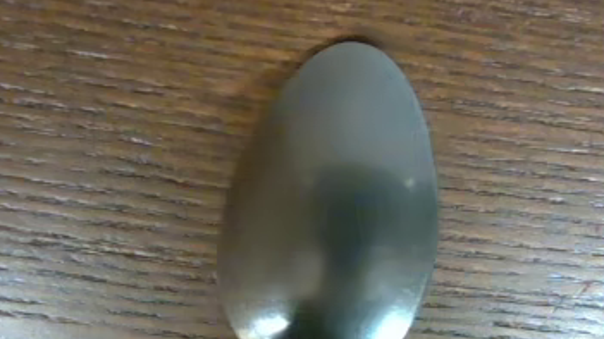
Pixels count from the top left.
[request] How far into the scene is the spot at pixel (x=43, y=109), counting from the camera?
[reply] 7.8 cm
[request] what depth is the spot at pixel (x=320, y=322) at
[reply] 8.3 cm
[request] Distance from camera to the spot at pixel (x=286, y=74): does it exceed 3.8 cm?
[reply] Yes
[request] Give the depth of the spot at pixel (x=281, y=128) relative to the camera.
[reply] 7.7 cm
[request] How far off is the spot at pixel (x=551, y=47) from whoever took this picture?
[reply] 7.5 cm
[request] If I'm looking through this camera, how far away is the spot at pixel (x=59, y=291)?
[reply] 8.6 cm
